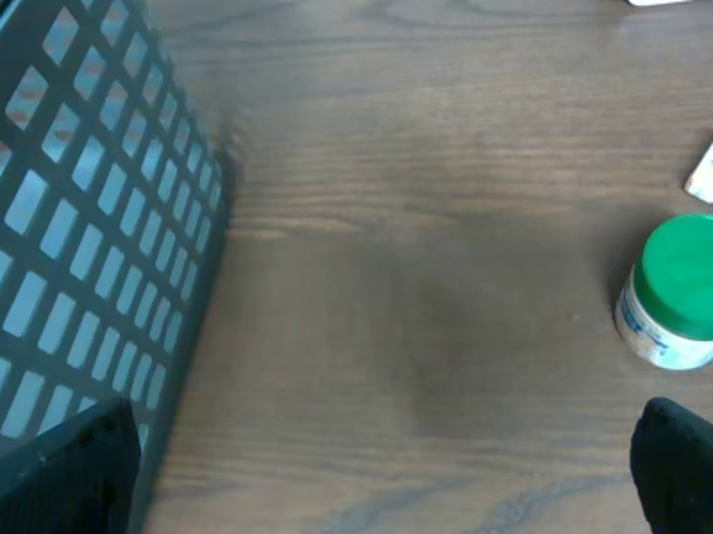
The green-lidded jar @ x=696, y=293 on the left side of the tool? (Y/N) N.
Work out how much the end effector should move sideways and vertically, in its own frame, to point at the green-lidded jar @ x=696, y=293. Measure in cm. The in-plane displacement from the gripper axis to the green-lidded jar @ x=696, y=293 amounts to 16.2 centimeters right and 9.1 centimeters down.
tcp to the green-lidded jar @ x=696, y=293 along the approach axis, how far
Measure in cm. Projected onto the approach axis, the distance from the fingertips to the green-lidded jar @ x=696, y=293 comes to 18.0 centimeters.
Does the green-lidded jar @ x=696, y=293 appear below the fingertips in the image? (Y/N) N.
